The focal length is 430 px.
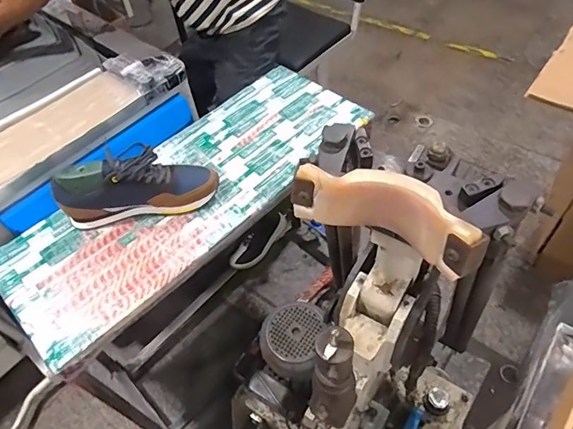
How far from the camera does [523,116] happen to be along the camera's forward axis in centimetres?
198.8

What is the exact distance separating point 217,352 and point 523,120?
1675 millimetres

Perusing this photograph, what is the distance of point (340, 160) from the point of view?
509mm

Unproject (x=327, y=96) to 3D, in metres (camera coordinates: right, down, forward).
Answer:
(0.103, -0.298, 1.091)

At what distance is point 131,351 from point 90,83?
3.007ft

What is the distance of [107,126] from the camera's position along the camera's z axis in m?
1.019

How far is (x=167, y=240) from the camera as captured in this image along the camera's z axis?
863 mm

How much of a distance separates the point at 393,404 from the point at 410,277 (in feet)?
1.858

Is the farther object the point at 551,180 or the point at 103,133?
the point at 551,180

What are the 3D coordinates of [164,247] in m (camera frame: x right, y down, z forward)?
(-0.239, 0.065, 0.855)

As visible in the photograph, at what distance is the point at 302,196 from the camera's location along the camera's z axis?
484 mm

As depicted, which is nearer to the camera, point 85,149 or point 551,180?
point 85,149

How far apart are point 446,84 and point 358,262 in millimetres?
1854

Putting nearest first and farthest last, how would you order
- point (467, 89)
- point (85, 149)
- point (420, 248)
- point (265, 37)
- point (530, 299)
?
point (420, 248)
point (85, 149)
point (265, 37)
point (530, 299)
point (467, 89)

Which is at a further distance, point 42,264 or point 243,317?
point 243,317

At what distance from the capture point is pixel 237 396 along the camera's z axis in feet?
3.686

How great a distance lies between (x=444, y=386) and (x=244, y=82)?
3.137 ft

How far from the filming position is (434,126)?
6.666ft

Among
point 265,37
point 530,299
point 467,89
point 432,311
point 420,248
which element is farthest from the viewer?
point 467,89

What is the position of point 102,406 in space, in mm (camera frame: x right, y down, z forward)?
(-597, 621, 1405)

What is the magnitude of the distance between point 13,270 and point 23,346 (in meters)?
0.692

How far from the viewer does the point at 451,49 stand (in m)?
2.399

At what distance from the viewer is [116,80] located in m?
1.068
